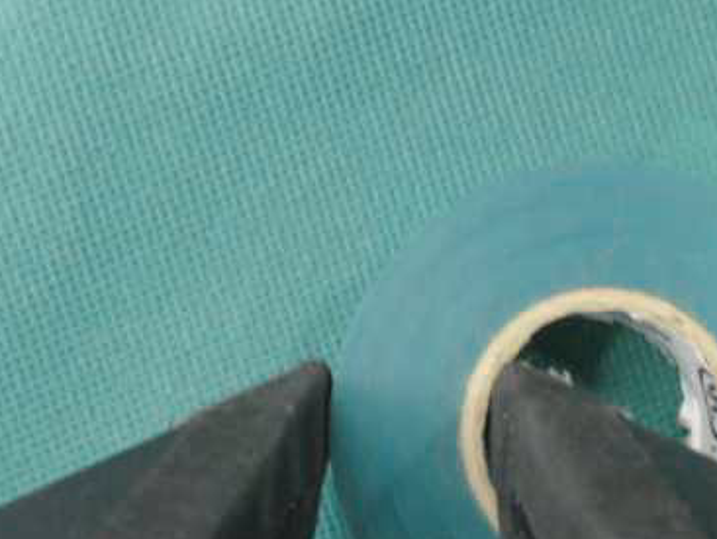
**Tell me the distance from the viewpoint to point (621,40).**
17.6 centimeters, roughly.

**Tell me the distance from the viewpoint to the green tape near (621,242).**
15.9 centimeters, roughly.

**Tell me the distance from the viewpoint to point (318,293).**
17.4 centimeters, roughly.

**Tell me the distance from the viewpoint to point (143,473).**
11.0 centimeters, roughly.

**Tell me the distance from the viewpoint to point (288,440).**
13.0 centimeters, roughly.

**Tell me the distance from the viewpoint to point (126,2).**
17.7 centimeters, roughly.

